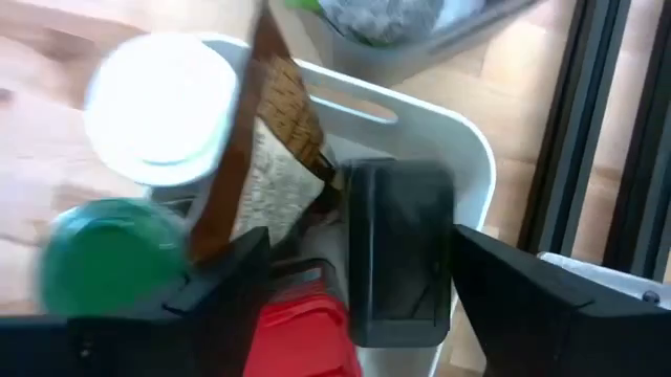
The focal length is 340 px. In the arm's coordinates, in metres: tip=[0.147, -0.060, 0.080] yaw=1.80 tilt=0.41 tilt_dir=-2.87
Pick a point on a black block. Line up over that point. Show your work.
Black block: pixel (398, 251)
Spot straight below the gripper: (367, 244)
Error right in the picture ~ 0.010 m
Error up in the picture ~ -0.001 m
Picture right, in the arm's axes = (cos(yaw), sin(yaw)) = (cos(1.80), sin(1.80)) = (-0.227, 0.974)
Picture up, in the arm's axes = (-sin(yaw), cos(yaw)) = (-0.974, -0.227)
Move = error right * picture right + error up * picture up = 0.010 * (-0.227, 0.974) + (-0.001) * (-0.974, -0.227) = (-0.001, 0.010) m
Goal = tip + move = (0.147, -0.060) + (-0.001, 0.010) = (0.146, -0.050) m
Distance to move = sqrt((-0.001)**2 + 0.010**2) = 0.010 m
Lined up before moving (within 0.02 m)? 0.010 < 0.02, so yes
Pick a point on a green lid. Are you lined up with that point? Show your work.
Green lid: pixel (106, 263)
Spot straight below the gripper: (367, 244)
Error right in the picture ~ -0.072 m
Error up in the picture ~ -0.003 m
Picture right, in the arm's axes = (cos(yaw), sin(yaw)) = (cos(1.80), sin(1.80)) = (-0.227, 0.974)
Picture up, in the arm's axes = (-sin(yaw), cos(yaw)) = (-0.974, -0.227)
Move = error right * picture right + error up * picture up = -0.072 * (-0.227, 0.974) + (-0.003) * (-0.974, -0.227) = (0.019, -0.069) m
Goal = tip + move = (0.147, -0.060) + (0.019, -0.069) = (0.166, -0.129) m
Distance to move = sqrt(0.019**2 + (-0.069)**2) = 0.072 m
Lined up (within 0.02 m)? 0.072 >= 0.02, so no
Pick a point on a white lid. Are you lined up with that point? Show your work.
White lid: pixel (158, 105)
Spot straight below the gripper: (367, 244)
Error right in the picture ~ -0.059 m
Error up in the picture ~ 0.042 m
Picture right, in the arm's axes = (cos(yaw), sin(yaw)) = (cos(1.80), sin(1.80)) = (-0.227, 0.974)
Picture up, in the arm's axes = (-sin(yaw), cos(yaw)) = (-0.974, -0.227)
Move = error right * picture right + error up * picture up = -0.059 * (-0.227, 0.974) + 0.042 * (-0.974, -0.227) = (-0.028, -0.067) m
Goal = tip + move = (0.147, -0.060) + (-0.028, -0.067) = (0.119, -0.127) m
Distance to move = sqrt((-0.028)**2 + (-0.067)**2) = 0.073 m
Lined up (within 0.02 m)? 0.073 >= 0.02, so no
